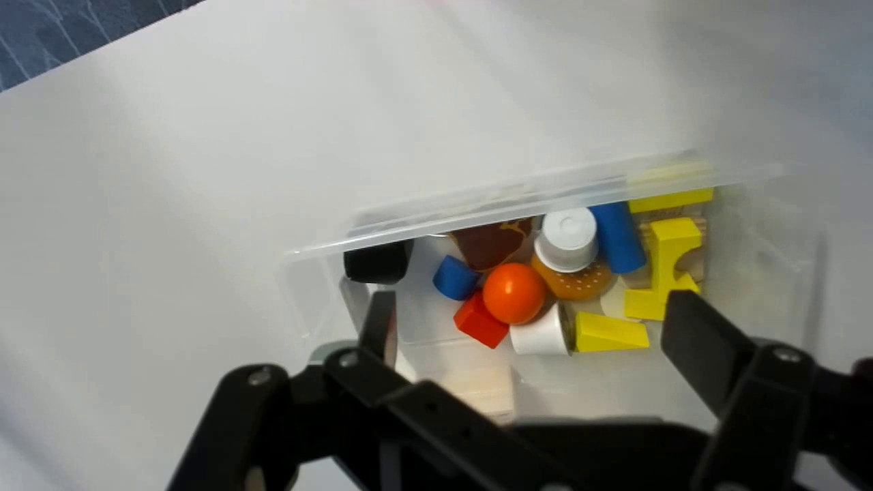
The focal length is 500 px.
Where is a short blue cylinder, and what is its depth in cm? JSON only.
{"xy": [619, 244], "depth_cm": 38.3}
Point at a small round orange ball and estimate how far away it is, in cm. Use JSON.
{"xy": [513, 290], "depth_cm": 40.9}
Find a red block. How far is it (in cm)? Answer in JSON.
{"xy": [477, 322], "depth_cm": 43.1}
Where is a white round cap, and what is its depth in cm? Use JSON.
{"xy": [565, 244], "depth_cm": 36.5}
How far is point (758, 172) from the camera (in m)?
0.39
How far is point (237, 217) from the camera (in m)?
0.45
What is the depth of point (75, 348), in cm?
53.9
